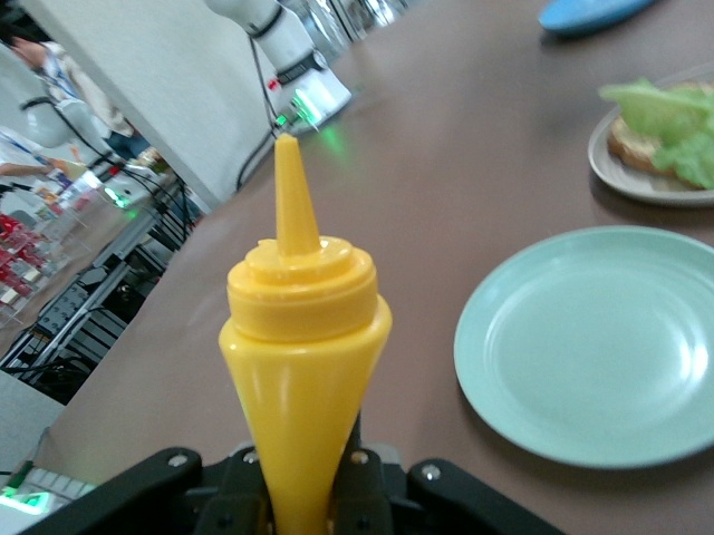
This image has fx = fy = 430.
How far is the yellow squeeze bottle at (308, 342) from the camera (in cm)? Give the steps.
Real size ~ 3.7 cm
Opposite edges: (230, 318), (375, 363)
Apparent size = sqrt((375 - 230)**2 + (363 - 318)**2) = 152 px
Depth = focal length * real size / apparent size = 430 * 3.7 / 152 = 10.5 cm
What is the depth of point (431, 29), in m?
1.176
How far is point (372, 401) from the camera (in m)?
0.390
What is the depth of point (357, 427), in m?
0.131
